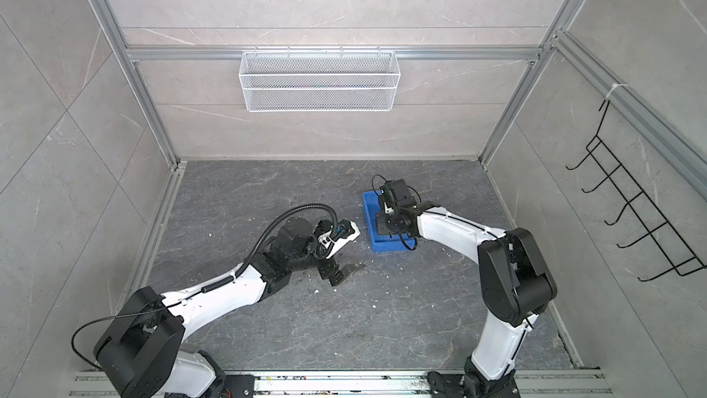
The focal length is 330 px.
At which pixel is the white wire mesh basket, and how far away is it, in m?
(341, 85), 0.901 m
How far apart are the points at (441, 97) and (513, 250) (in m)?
0.660
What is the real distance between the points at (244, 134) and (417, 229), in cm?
73.6
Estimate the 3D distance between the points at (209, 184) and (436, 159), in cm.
85.4
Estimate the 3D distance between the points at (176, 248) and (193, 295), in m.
0.562
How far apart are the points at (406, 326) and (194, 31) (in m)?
0.981
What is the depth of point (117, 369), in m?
0.430
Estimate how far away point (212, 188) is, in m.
1.150
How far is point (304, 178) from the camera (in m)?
1.182
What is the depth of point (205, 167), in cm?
121.5
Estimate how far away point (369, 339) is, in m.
0.830
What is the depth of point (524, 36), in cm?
92.5
